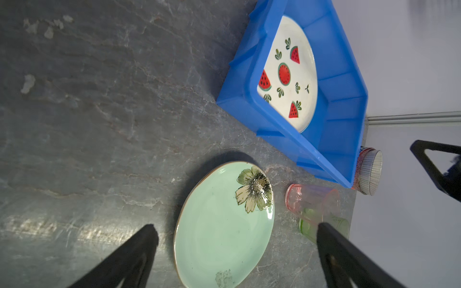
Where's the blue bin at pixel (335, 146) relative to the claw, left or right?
Right
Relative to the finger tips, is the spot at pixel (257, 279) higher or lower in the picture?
Lower
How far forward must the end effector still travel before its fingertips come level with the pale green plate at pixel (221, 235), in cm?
11.2cm
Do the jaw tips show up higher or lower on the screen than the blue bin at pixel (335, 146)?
Lower
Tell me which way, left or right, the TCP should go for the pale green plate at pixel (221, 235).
Left
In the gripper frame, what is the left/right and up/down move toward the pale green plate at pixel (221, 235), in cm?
1.7cm to the left, 16.1cm down
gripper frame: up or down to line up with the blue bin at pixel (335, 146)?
Down
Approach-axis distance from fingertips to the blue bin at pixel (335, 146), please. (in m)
0.312m
